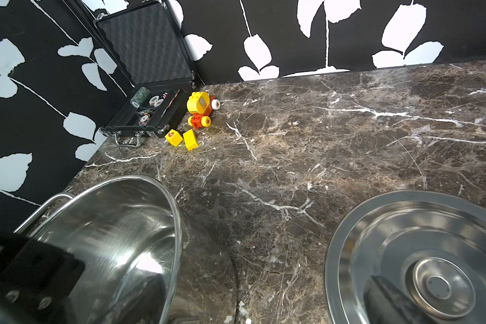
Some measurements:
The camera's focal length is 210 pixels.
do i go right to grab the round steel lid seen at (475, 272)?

Yep

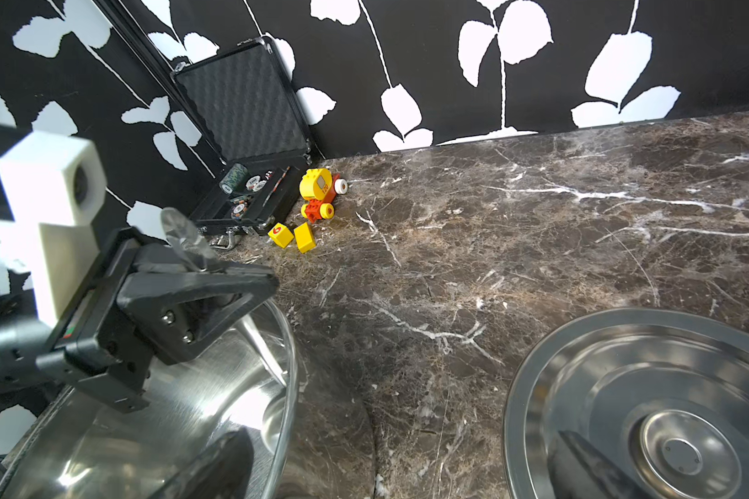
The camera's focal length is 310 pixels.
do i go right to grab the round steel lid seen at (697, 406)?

Yep

